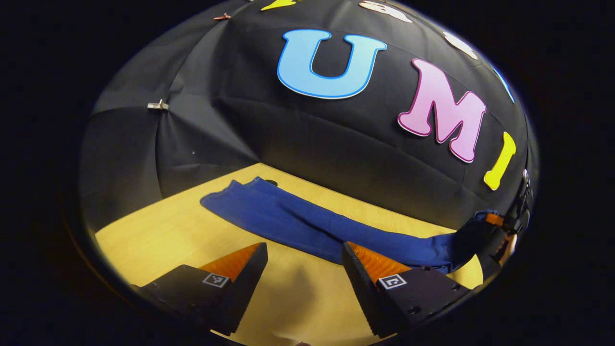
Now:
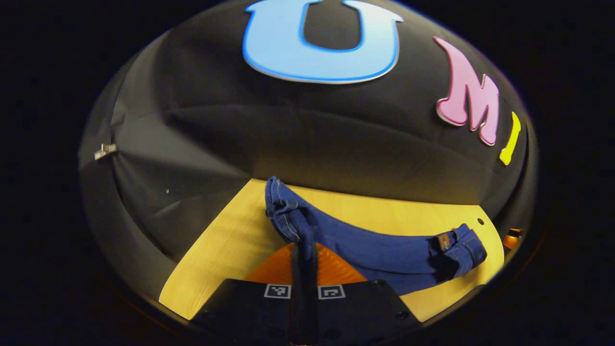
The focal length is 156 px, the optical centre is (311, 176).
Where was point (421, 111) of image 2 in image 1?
[385, 121]
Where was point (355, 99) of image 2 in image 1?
[335, 109]
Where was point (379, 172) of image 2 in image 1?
[351, 167]
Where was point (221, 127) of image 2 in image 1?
[252, 115]
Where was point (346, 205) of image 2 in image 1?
[324, 195]
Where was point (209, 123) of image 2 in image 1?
[245, 112]
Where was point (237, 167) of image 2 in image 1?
[252, 151]
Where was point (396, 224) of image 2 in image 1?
[363, 220]
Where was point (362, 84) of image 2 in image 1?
[341, 99]
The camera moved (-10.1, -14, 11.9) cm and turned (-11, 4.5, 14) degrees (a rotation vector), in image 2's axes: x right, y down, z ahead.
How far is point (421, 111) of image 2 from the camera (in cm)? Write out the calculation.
Same point in image 1: (385, 121)
Lens distortion: too large to triangulate
Depth ~ 21.6 cm
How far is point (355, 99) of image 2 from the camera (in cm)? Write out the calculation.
Same point in image 1: (335, 109)
Lens distortion: too large to triangulate
Depth ~ 23.1 cm
